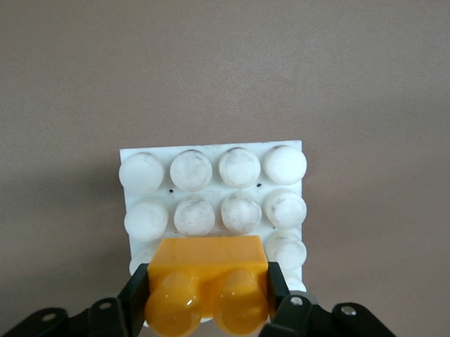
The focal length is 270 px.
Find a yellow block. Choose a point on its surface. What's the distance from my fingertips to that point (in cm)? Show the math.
Where the fingertips would meet: at (210, 274), depth ~ 16.4 cm
Yellow block: at (208, 281), depth ~ 13.8 cm
Forward = object depth - fingertip depth = 13.8 - 16.4 = -2.6 cm
Right of the fingertips ~ 0.1 cm
Down from the fingertips ~ -0.6 cm
Total distance = sqrt(forward**2 + right**2 + down**2) = sqrt((-2.6)**2 + 0.1**2 + (-0.6)**2) = 2.7 cm
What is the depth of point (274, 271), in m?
0.143
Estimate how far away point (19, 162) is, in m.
0.184
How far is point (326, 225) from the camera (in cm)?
21.3
